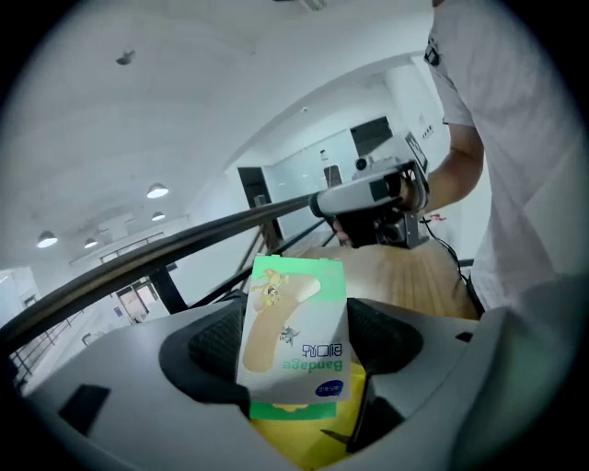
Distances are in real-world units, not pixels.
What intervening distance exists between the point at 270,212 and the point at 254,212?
89 mm

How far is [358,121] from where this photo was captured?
324.1 cm

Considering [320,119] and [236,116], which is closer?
[236,116]

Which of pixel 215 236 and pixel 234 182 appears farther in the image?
pixel 234 182

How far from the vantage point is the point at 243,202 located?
4.498 metres

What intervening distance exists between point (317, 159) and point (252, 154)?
8.205ft

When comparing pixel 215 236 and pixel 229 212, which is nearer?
pixel 215 236

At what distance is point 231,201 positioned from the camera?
4.375 metres

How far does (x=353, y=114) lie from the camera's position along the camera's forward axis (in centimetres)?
315.6

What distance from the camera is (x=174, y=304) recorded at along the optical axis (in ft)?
1.371

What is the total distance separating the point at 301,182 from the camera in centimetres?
522.7

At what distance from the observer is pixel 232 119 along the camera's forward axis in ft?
8.217

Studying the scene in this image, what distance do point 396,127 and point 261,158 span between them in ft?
15.779

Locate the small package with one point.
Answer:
(295,330)

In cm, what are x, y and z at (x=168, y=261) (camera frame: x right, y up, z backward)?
(-34.7, -7.3, -30.4)

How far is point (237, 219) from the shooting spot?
0.500 m

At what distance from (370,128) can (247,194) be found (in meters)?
4.639

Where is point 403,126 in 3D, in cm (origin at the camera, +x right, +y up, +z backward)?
(299.2, 299.3, -263.7)
